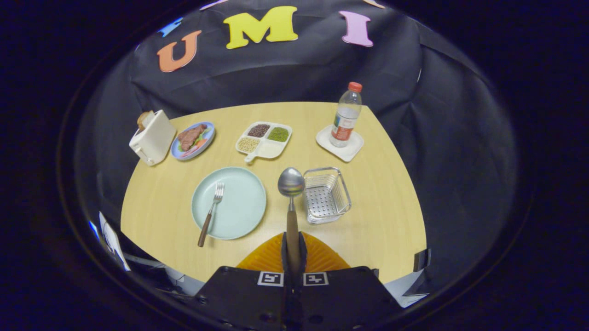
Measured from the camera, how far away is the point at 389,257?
22.9 cm

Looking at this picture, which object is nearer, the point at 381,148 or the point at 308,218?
the point at 308,218

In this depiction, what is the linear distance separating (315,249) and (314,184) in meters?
0.243

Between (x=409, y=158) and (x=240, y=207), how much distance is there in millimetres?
976

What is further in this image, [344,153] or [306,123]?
[306,123]

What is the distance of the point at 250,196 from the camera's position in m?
0.340

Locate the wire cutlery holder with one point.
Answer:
(326, 195)

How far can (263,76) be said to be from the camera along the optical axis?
0.546 meters

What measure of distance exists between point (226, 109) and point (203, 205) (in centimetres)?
54.0

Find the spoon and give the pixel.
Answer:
(291, 193)

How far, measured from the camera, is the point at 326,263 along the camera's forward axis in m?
0.079

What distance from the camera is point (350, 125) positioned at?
1.155 feet

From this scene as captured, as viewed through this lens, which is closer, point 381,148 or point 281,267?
point 281,267

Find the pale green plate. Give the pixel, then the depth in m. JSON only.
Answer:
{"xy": [239, 184], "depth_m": 0.359}

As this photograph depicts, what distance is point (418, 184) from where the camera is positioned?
2.290 feet

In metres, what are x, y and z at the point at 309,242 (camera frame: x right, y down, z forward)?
(0.010, 0.073, 0.113)

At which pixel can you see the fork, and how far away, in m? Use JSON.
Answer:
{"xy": [210, 213], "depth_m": 0.299}

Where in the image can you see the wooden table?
[161, 193]

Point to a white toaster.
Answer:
[153,137]

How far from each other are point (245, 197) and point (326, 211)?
0.634ft

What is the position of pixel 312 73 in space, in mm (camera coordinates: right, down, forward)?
(65, -508, 551)

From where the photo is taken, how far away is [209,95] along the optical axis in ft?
1.915

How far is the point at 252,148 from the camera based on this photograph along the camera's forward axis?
1.395 ft
